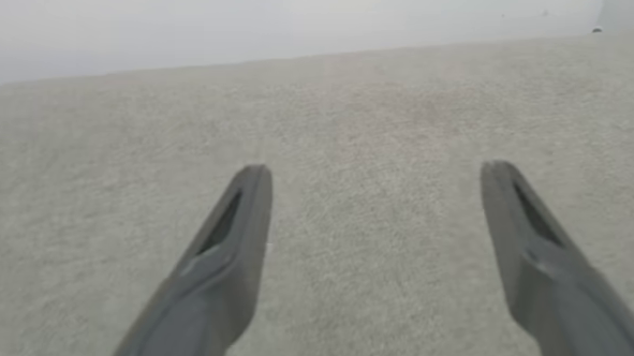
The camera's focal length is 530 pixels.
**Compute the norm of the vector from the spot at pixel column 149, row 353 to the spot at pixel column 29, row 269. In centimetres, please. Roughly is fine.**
The distance is about 16 centimetres.

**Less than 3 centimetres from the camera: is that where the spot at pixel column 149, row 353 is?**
No.

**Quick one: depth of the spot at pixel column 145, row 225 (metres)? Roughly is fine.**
Roughly 0.22 metres.

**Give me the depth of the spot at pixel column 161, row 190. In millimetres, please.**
Roughly 240 millimetres.

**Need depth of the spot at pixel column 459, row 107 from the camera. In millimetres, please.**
Maybe 305 millimetres.

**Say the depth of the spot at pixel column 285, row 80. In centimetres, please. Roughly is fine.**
Maybe 33 centimetres.

